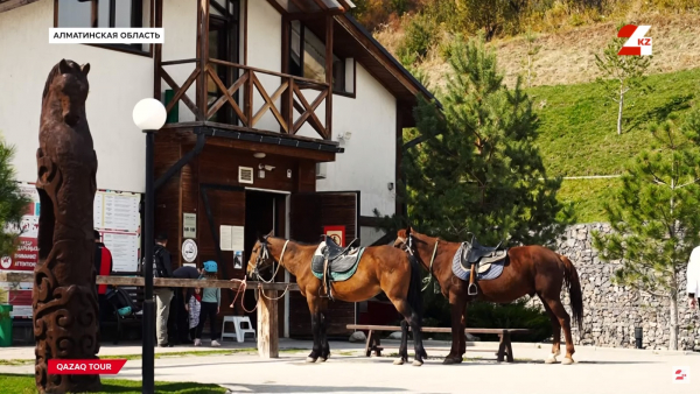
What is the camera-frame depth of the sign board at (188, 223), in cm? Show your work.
Edge pixels: (189, 212), (189, 238)
Physical size across the view: about 41.0 cm
Size in pixels = 238 - 212 = 26 px
Focal length: about 1170 px
Distance = focal length * physical size / size in pixels = 1170 * 41.0 / 26 = 1845.0 cm
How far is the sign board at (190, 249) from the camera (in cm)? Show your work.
Edge pixels: (189, 238), (189, 262)
Physical size across the view: about 39.0 cm
Size in pixels = 262 - 238 = 24 px
Distance = focal length * physical size / size in pixels = 1170 * 39.0 / 24 = 1901.2 cm
